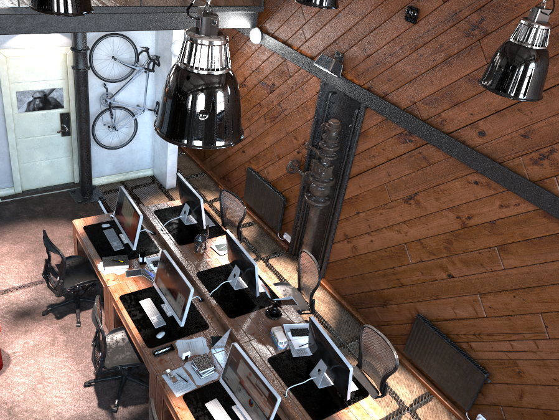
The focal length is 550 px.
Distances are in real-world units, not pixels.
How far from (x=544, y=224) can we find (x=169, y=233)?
436 centimetres

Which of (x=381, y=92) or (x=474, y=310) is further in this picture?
(x=381, y=92)

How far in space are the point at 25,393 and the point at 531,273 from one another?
5.16 metres

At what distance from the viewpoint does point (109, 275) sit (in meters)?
6.27

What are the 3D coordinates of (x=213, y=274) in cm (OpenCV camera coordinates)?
(-78, 76, 653)

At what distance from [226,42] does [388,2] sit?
393 cm

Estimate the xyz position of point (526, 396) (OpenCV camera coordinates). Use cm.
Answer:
(247, 186, 547)

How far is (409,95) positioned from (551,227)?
1.98m

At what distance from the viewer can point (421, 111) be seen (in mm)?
5803

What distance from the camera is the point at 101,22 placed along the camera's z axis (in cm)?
661

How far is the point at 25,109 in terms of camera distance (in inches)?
317

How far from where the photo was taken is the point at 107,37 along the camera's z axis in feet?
25.7

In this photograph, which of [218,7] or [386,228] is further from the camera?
[218,7]

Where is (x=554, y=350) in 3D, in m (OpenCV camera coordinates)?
(2.56, 1.31, 5.11)

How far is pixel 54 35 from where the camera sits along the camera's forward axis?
7.75 meters

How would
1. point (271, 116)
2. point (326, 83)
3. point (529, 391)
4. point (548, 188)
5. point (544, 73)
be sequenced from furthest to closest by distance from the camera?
point (271, 116)
point (326, 83)
point (529, 391)
point (548, 188)
point (544, 73)

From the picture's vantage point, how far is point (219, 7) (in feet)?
23.9

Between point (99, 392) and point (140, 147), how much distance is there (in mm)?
4612

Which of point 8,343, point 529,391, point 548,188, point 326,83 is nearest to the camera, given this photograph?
point 548,188

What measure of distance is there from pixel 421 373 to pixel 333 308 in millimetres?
1457

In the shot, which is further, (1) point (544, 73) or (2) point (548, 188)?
(2) point (548, 188)

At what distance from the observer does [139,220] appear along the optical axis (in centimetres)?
638

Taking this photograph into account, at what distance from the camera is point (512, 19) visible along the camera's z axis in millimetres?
4798
